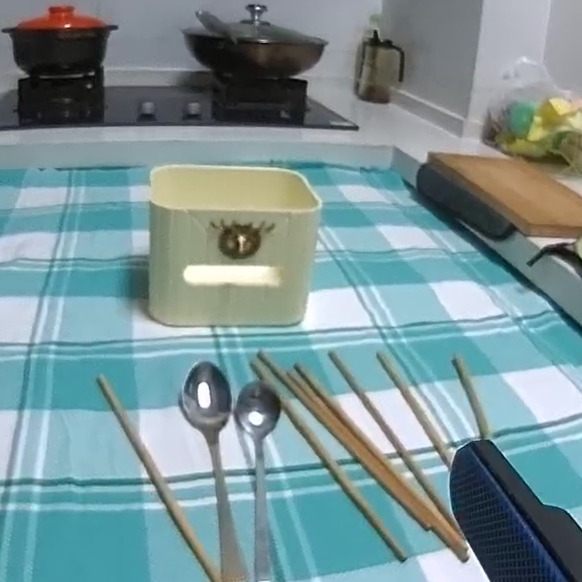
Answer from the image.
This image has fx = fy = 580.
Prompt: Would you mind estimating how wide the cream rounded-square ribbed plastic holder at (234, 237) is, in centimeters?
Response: About 15.3 centimeters.

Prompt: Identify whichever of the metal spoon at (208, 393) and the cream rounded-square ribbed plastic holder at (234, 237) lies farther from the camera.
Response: That would be the cream rounded-square ribbed plastic holder.

